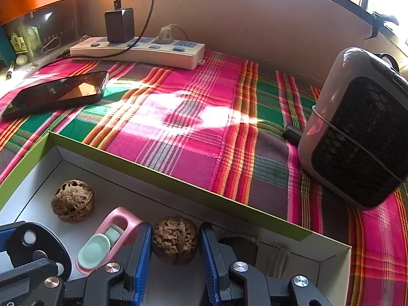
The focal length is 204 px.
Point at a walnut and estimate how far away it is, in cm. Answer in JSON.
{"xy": [175, 244], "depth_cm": 10.5}
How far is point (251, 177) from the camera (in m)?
0.164
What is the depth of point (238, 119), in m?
0.208
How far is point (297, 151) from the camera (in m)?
0.185
